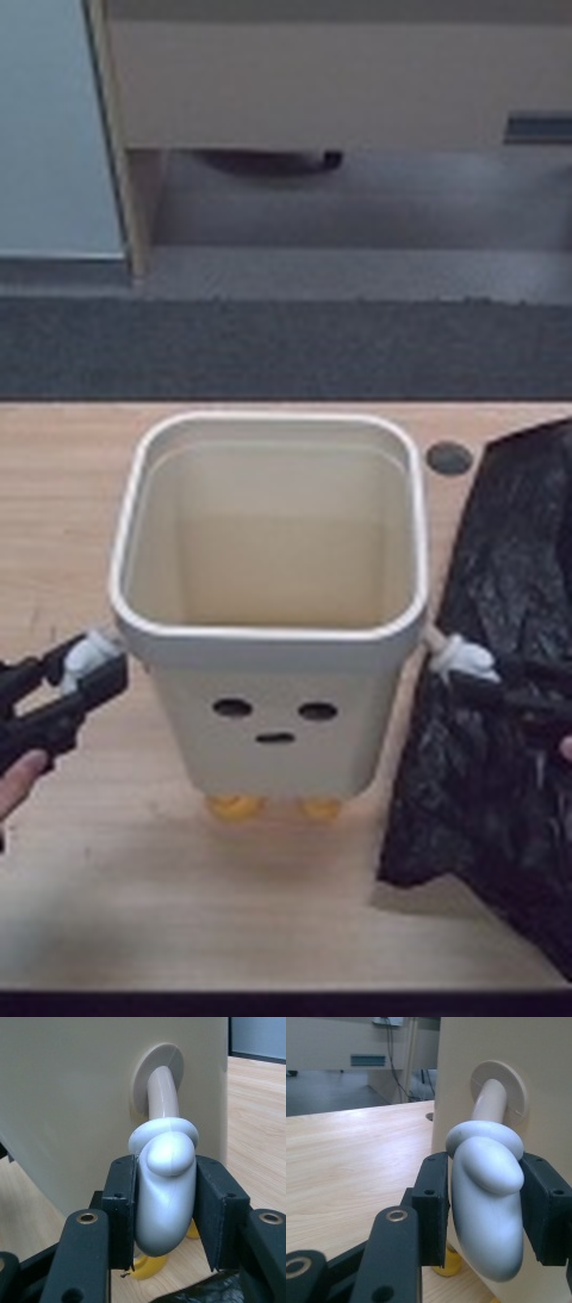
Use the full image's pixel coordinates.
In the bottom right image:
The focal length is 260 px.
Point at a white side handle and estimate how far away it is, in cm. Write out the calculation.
Position in the image: (488, 1196)
Endpoints: (452, 1182), (523, 1179)
Span in pixels = √((523 − 452)² + (1182 − 1179)²) = 71 px
True span ≈ 2.3 cm
Distance = focal length × true span / span in pixels = 260 × 2.3 / 71 = 8.4 cm
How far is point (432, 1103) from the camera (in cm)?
64.8
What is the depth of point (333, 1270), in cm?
6.2
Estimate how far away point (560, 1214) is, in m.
0.074
